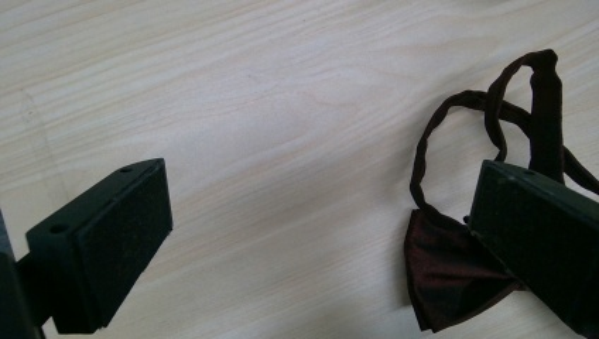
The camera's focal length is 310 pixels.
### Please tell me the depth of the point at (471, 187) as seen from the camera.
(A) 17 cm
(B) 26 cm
A

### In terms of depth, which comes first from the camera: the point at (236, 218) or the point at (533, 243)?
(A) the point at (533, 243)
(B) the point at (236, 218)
A

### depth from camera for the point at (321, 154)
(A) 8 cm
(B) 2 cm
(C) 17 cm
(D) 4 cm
C

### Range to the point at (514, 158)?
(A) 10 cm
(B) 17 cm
B

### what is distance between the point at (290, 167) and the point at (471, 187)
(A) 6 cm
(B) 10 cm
B

